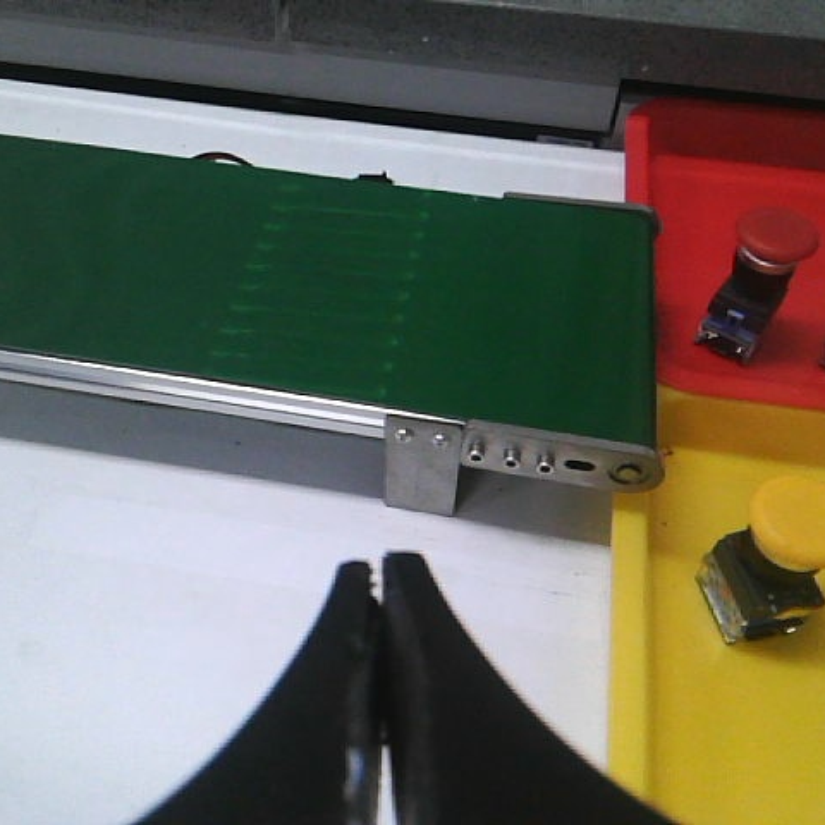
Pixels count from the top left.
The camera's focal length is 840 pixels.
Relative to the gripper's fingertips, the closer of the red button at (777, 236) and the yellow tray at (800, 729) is the yellow tray.
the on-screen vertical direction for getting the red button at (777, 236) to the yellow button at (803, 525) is down
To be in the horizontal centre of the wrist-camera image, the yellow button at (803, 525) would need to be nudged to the left.
